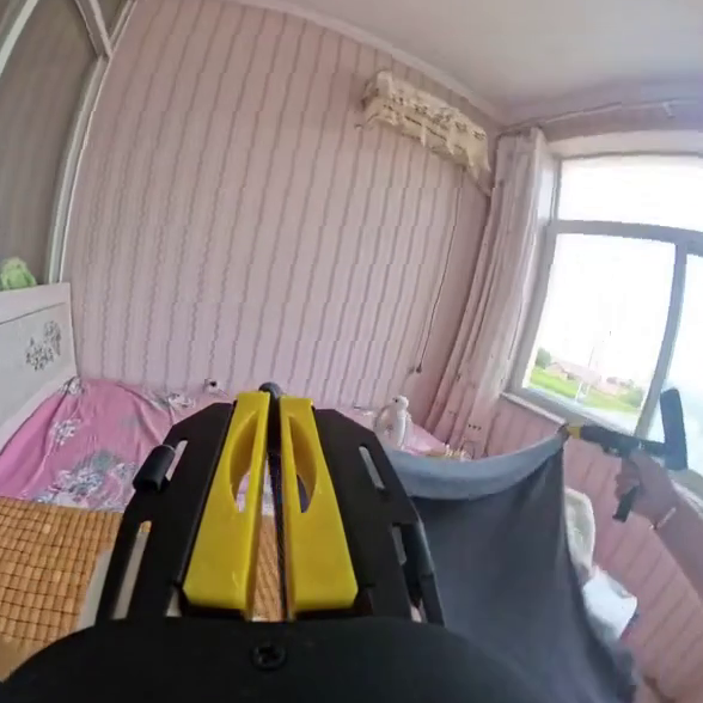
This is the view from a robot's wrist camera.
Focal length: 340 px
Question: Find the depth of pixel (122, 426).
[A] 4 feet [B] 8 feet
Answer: A

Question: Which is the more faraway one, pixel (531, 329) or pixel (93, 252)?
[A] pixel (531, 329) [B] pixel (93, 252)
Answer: A

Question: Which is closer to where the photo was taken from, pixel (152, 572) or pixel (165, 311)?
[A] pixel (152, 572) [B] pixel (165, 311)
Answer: A

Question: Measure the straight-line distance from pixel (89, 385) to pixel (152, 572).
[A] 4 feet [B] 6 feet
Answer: B

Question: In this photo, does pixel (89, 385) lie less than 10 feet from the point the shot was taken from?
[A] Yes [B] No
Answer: A

